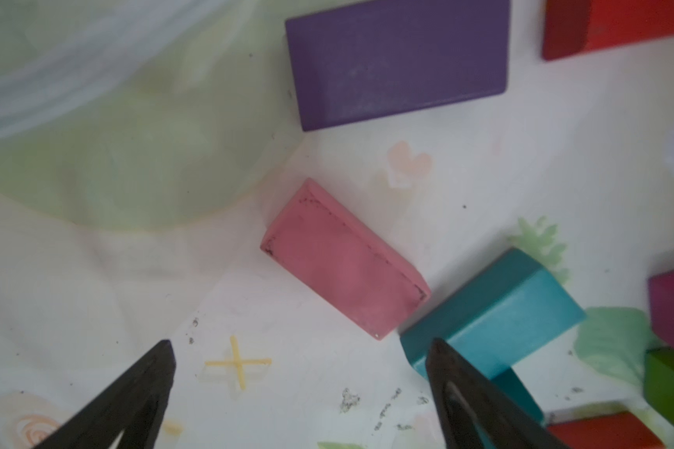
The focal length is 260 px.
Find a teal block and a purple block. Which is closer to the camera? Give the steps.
Teal block: at (513, 308), depth ~ 9.7 cm
Purple block: at (409, 51), depth ~ 7.6 cm
Compare the depths: 7.6 < 9.7
Closer to the camera: purple block
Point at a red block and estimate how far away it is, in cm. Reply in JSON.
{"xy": [599, 14], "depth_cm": 6.9}
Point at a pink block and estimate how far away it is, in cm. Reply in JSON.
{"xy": [318, 240], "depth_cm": 9.3}
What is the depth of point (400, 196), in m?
0.101
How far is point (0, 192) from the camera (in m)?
0.112
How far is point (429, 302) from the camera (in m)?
0.116
